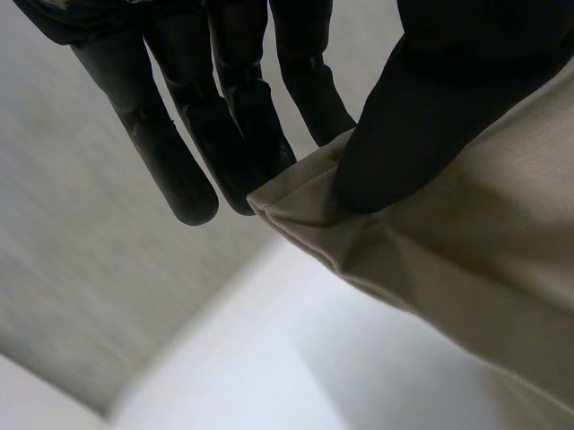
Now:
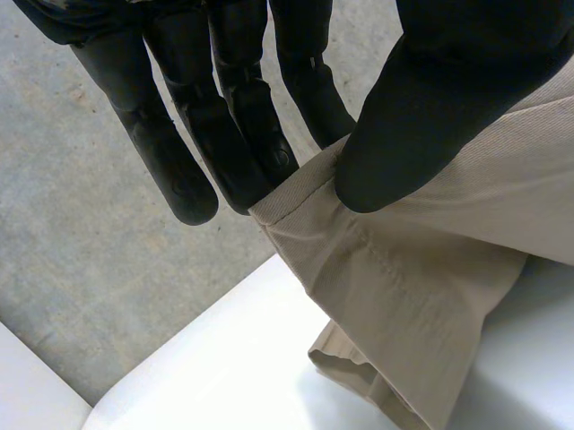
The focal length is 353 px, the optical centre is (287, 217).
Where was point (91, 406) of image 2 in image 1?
[101, 410]
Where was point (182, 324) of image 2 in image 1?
[179, 325]
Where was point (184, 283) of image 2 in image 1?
[177, 286]
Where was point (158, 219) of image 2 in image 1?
[145, 225]
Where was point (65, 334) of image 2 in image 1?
[62, 348]
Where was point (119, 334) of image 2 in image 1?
[117, 342]
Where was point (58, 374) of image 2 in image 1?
[60, 387]
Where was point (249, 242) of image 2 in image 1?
[239, 240]
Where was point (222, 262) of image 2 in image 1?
[214, 261]
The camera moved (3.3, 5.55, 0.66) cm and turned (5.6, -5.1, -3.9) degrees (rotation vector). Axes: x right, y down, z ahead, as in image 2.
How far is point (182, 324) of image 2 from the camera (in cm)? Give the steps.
Match in image 1: (179, 325)
Lens distortion: small
With the camera's turn undone = (179, 325) rotated by (-5.6, 5.1, 3.9) degrees = (201, 354)
Shift in y = 354 - 324 = 30 px
Pixels from centre = 354 - 217 = 137 px
Depth = (focal length * move down - pixels from centre * move ahead) / shift = (353 * 5.55 - 137 * 0.66) / 30 = (1959.15 - 90.42) / 30 = 1868.73 / 30 = 62.3 cm
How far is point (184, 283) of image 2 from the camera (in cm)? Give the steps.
Match in image 1: (177, 286)
Lens distortion: small
With the camera's turn undone = (177, 286) rotated by (-5.6, 5.1, 3.9) degrees = (203, 314)
Shift in y = 314 - 283 = 31 px
Pixels from centre = 314 - 217 = 97 px
Depth = (focal length * move down - pixels from centre * move ahead) / shift = (353 * 5.55 - 97 * 0.66) / 31 = (1959.15 - 64.02) / 31 = 1895.13 / 31 = 61.1 cm
